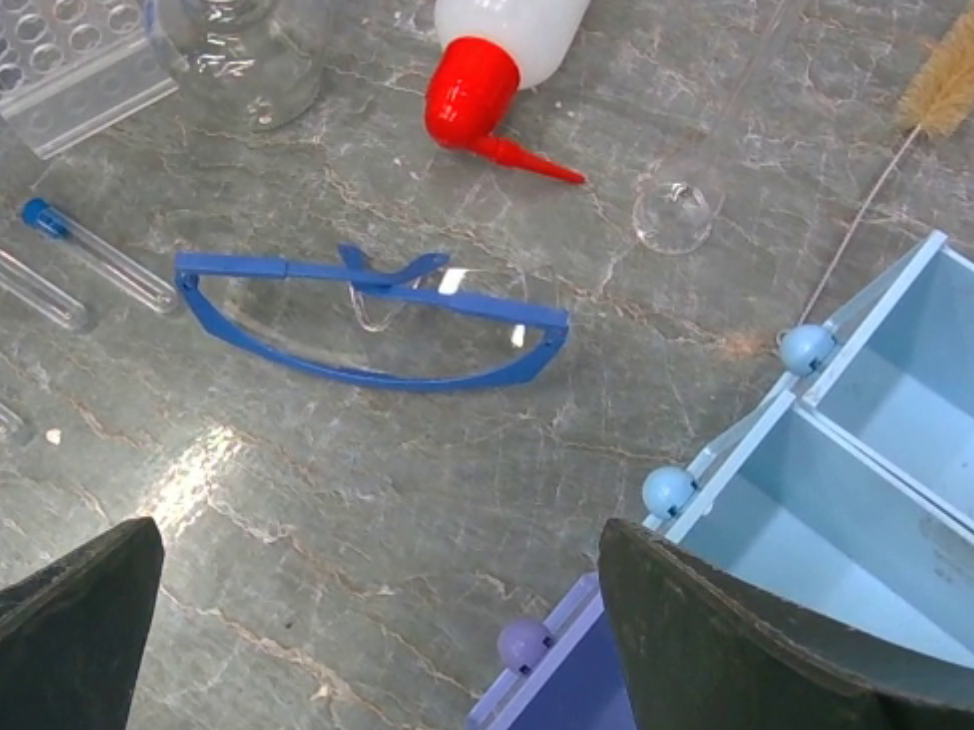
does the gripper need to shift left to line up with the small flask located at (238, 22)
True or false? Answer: true
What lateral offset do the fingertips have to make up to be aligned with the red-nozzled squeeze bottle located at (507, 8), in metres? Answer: It comes to 0.052 metres right.
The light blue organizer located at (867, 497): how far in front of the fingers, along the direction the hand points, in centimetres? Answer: 6.6 centimetres forward.
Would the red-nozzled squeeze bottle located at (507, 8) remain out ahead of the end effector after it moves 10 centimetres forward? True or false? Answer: true
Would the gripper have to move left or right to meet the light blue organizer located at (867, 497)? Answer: I'm going with right.
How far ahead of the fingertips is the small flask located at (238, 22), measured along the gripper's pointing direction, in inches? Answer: Roughly 9.7 inches.
